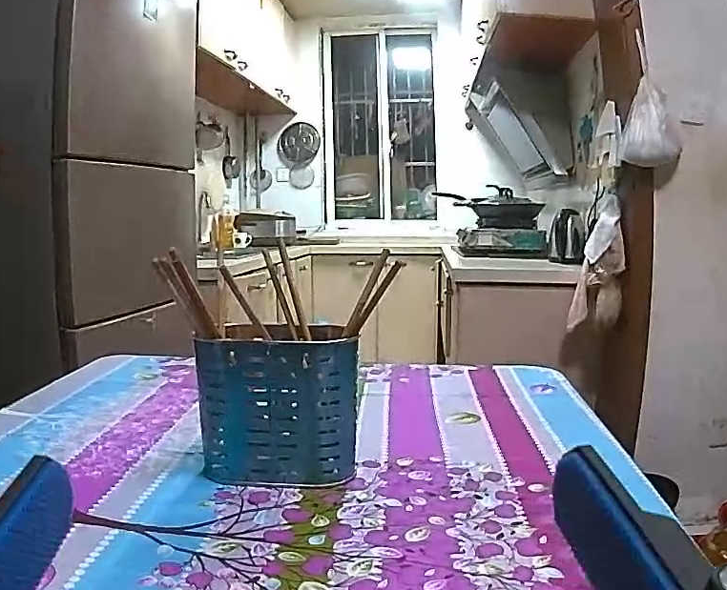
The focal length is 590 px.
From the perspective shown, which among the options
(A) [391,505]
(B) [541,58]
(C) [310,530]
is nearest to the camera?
(C) [310,530]

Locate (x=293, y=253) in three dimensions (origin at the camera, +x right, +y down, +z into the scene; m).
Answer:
(-0.387, -0.233, 3.231)

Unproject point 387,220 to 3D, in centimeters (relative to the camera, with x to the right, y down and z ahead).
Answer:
(16.8, -50.5, 396.8)

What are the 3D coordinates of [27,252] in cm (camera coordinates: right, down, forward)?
(-70.1, -9.2, 108.2)

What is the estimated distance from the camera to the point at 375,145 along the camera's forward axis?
391.9cm

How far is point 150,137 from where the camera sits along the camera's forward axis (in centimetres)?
133.1

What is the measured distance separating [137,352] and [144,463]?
806 millimetres

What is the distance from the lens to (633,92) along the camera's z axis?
1.52 m

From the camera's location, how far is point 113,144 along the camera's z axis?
118.0 cm

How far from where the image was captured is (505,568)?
0.39 metres

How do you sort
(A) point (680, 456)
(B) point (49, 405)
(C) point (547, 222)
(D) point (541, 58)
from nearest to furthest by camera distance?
(B) point (49, 405), (A) point (680, 456), (D) point (541, 58), (C) point (547, 222)

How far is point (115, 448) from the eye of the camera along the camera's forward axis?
0.58 metres

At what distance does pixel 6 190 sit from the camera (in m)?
1.08

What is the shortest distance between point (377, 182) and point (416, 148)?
0.36m

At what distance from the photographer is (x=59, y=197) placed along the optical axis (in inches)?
41.37

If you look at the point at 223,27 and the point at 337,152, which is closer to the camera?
the point at 223,27

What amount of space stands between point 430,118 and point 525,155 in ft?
4.11

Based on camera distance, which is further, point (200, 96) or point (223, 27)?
point (200, 96)

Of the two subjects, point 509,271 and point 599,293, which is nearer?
point 599,293

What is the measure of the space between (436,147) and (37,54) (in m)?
3.11

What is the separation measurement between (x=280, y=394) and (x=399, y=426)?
0.720 ft

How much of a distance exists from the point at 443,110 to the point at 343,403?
11.754 ft

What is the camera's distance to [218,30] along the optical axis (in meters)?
2.32
